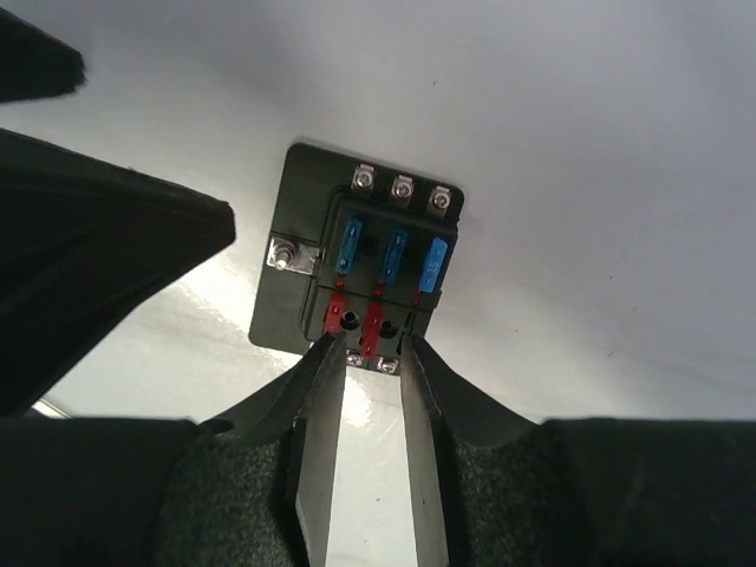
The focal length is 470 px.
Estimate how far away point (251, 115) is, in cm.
16.9
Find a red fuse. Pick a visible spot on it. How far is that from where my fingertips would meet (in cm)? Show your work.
Where the fingertips would meet: pixel (363, 342), depth ≈ 14.9 cm
Red fuse: pixel (371, 327), depth ≈ 18.3 cm
Ahead = object depth − fingertip depth = 18.3 − 14.9 = 3.4 cm
Right of the fingertips ≈ 0.2 cm
Down from the fingertips ≈ -0.2 cm
Distance = √(ahead² + right² + down²) = √(3.4² + 0.2² + (-0.2)²) = 3.4 cm
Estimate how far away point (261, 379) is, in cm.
20.6
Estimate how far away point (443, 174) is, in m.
0.180
